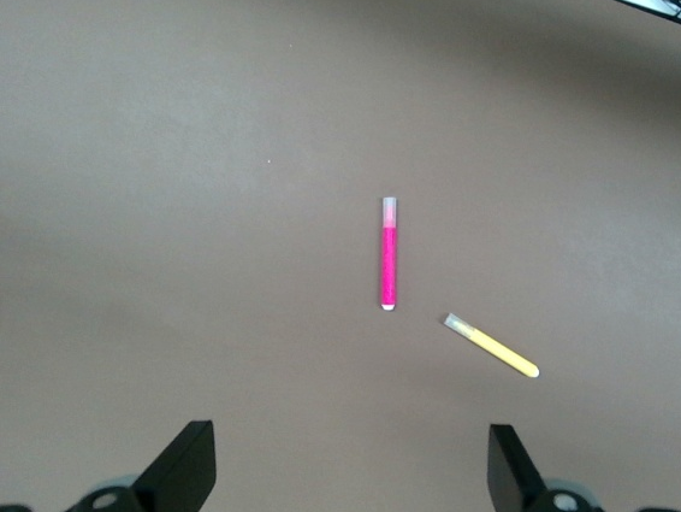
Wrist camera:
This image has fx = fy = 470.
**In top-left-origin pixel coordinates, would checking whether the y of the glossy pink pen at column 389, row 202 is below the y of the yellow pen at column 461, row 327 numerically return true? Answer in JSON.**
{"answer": "yes"}

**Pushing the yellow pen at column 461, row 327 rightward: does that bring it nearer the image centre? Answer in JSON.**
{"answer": "no"}

